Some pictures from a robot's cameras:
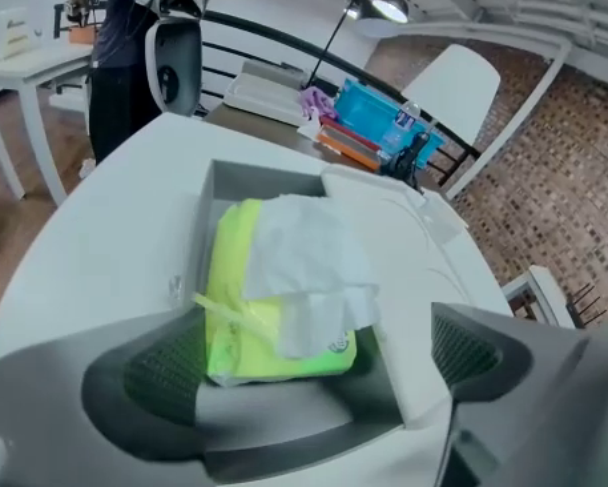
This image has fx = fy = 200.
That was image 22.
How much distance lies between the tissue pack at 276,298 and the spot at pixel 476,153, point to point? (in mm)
2515 millimetres
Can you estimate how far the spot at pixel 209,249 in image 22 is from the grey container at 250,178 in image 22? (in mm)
87 millimetres
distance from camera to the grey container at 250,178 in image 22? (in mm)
213 millimetres
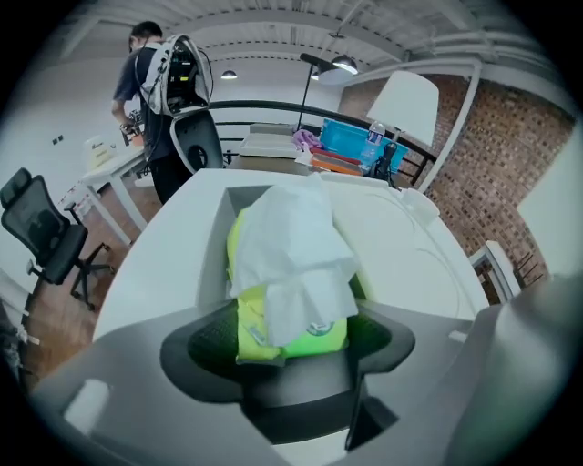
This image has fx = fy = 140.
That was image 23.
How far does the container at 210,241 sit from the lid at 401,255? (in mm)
187 millimetres
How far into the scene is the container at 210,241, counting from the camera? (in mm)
121 millimetres
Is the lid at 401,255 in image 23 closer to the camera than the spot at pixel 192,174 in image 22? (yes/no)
Yes
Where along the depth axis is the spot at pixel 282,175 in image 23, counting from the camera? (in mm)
352 millimetres
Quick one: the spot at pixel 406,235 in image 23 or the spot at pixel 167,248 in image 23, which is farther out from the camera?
The spot at pixel 167,248 in image 23
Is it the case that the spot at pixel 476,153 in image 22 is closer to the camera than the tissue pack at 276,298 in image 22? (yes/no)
No
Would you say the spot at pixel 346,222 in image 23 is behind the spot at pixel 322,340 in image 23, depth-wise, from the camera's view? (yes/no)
Yes
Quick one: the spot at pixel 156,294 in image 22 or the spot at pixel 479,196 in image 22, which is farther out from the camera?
The spot at pixel 479,196 in image 22
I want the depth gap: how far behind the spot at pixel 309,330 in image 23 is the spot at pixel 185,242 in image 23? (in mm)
92 millimetres
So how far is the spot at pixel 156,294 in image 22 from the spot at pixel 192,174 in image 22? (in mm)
162 millimetres
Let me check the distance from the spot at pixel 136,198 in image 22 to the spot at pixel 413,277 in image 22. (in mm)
298 millimetres
